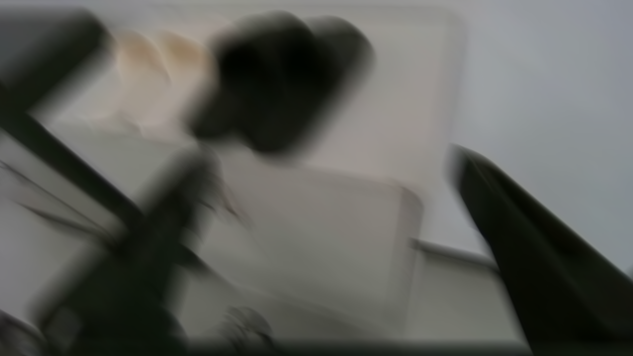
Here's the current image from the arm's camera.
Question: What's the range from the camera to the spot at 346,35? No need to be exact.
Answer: 0.38 meters.

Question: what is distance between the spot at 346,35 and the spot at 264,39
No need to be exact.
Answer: 0.10 meters.

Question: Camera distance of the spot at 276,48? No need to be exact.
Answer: 0.37 meters.

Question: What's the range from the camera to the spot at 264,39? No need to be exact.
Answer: 0.38 meters.

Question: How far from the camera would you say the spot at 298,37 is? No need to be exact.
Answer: 0.36 meters.

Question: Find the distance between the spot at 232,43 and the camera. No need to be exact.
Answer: 0.39 meters.

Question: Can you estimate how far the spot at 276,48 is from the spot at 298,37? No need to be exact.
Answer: 0.03 meters.

